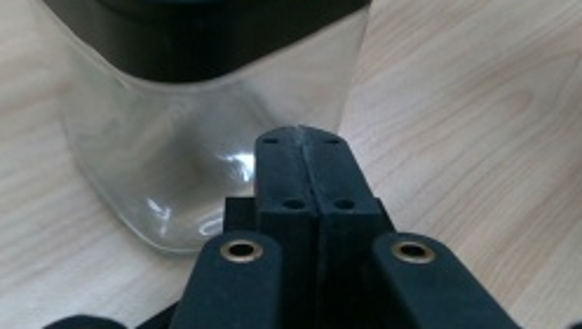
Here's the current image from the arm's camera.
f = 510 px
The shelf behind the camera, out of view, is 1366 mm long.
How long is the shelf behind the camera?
The shelf is 1366 mm long.
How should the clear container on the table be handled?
Grip it gently but firmly around its smooth sides, so that it neither slips nor cracks.
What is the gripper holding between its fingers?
The gripper isn't holding anything.
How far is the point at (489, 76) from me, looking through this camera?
About 8.9 inches.
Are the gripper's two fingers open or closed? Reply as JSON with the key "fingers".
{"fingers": "closed"}
